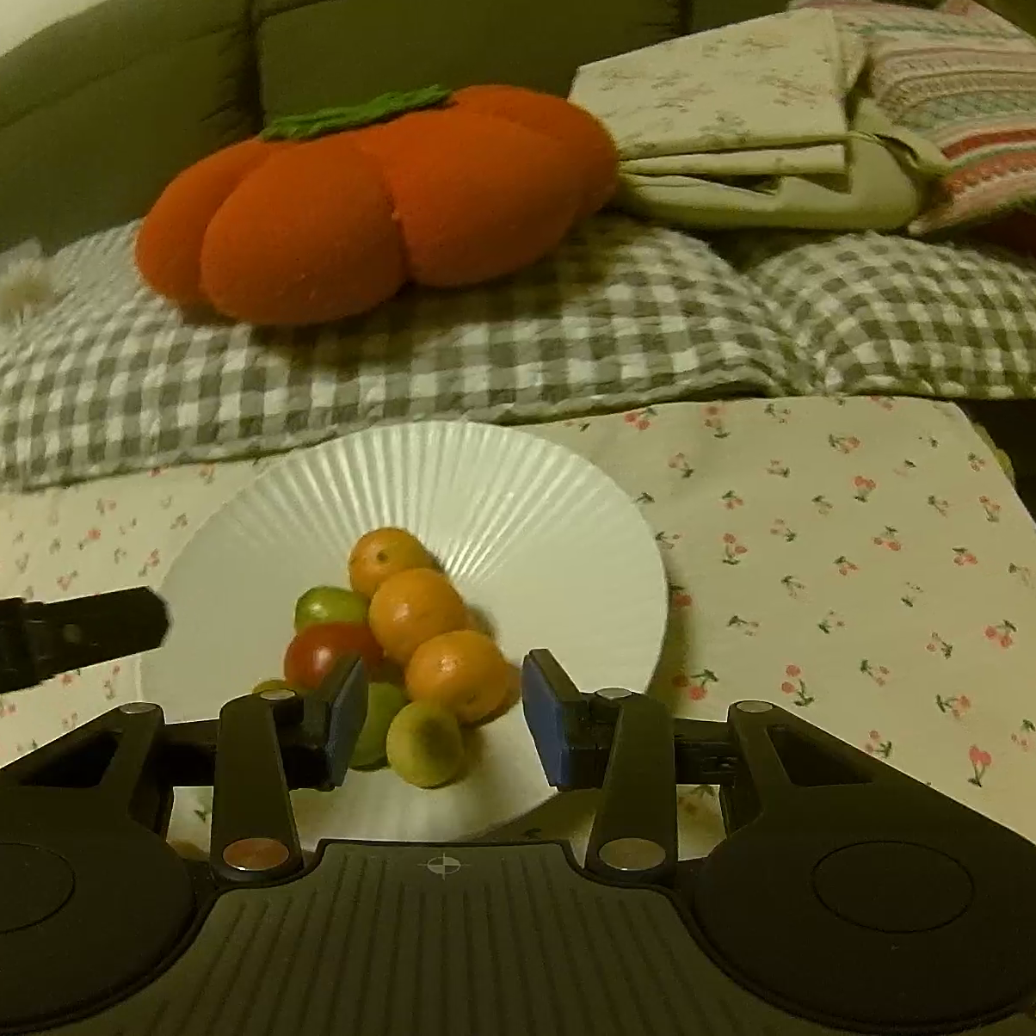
(1) What's the distance from my viewpoint to the yellow-green fruit at (423, 735)?
Solution: ~192mm
(2) Estimate how far the white ribbed plate at (542, 544) lies from the yellow-green fruit at (423, 735) in the physical scene.
Solution: ~110mm
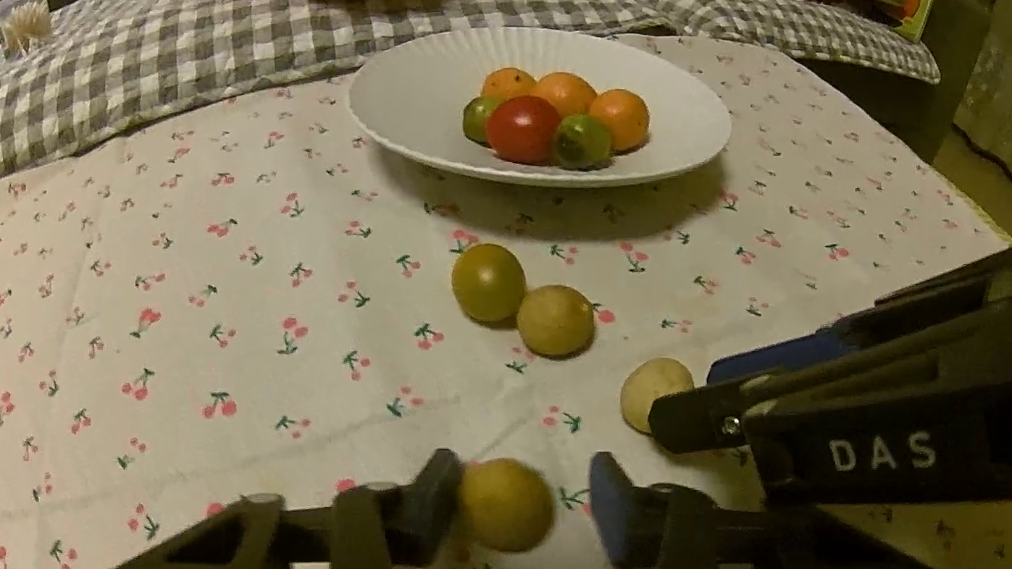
(3) What's the distance from my viewpoint to the olive-green fruit at (489, 285)?
Solution: ~197mm
(4) Estimate how far the yellow fruit at (618, 108) lies from the red tomato at (521, 128) in the physical scene.
Solution: ~52mm
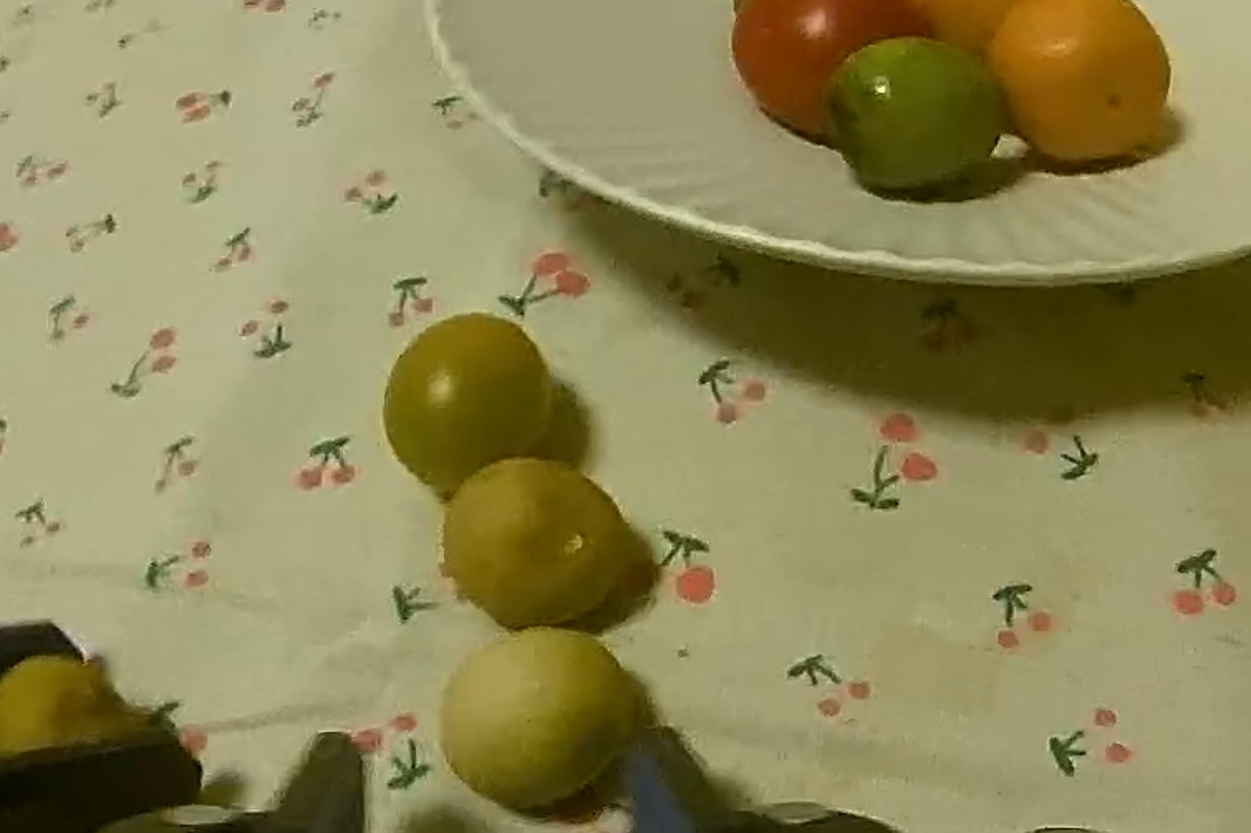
(5) What's the distance from my viewpoint to the yellow-green fruit at (539, 712)?
Solution: ~168mm
